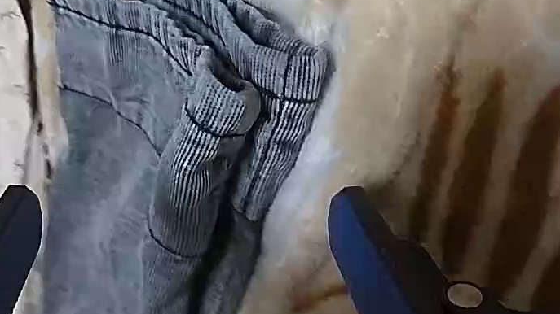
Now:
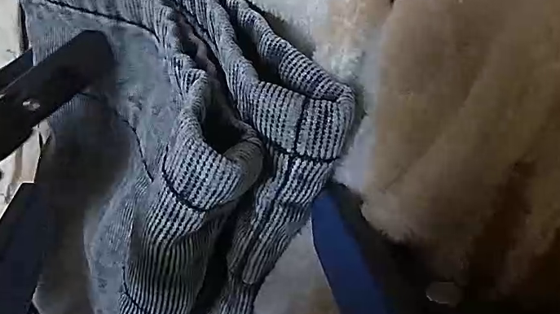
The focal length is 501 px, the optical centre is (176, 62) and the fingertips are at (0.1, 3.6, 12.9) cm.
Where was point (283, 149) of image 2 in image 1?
[275, 95]
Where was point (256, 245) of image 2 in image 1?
[257, 182]
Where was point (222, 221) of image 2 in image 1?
[231, 164]
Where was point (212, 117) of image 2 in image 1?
[219, 75]
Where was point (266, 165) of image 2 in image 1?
[263, 109]
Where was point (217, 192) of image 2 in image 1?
[229, 118]
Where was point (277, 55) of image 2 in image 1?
[267, 32]
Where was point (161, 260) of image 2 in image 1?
[185, 188]
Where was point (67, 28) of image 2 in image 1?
[85, 38]
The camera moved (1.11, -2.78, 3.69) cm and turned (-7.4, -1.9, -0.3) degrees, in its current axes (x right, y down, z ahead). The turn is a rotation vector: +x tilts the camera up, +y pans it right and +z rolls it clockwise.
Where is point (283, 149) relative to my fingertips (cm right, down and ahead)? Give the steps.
In image 1: (275, 95)
Lens distortion: small
Without the rotation = (275, 95) rotated by (7.4, 1.9, 0.3) degrees = (292, 31)
Shift in y = 31 - 149 = -118 px
Pixels from centre = 31 - 62 = -31 px
Depth = (focal length * move down - pixels from centre * move ahead) / shift = (501 * (-2.78) - (-31) * 3.69) / (-118) = (-1392.78 - (-114.39)) / (-118) = -1278.39 / (-118) = 10.8 cm
Right of the camera = (x - centre x) * depth / focal length = (283 - 176) * 10.8 / 501 = 2.3 cm
Down from the camera = (y - centre y) * depth / focal length = (149 - 62) * 10.8 / 501 = 1.9 cm
Offset = (right, down, depth) - fingertips = (2.3, 1.9, 10.8) - (0.1, 3.6, 12.9) = (2.2, -1.7, -2.1) cm
Between the fingers? no
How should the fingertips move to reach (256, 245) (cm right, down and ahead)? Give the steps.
In image 1: (257, 182)
Lens distortion: large, but it has little effect on this depth
Without the rotation = (257, 182) rotated by (7.4, 1.9, 0.3) degrees = (272, 116)
Shift in y = 116 - 245 = -129 px
Pixels from centre = 116 - 62 = 54 px
Depth = (focal length * move down - pixels from centre * move ahead) / shift = (501 * (-2.78) - 54 * 3.69) / (-129) = (-1392.78 - 199.26) / (-129) = -1592.04 / (-129) = 12.3 cm
Right of the camera: about 2.1 cm
Down from the camera: about 4.8 cm
Offset = (right, down, depth) - fingertips = (2.1, 4.8, 12.3) - (0.1, 3.6, 12.9) = (2.0, 1.2, -0.6) cm
Between the fingers? yes
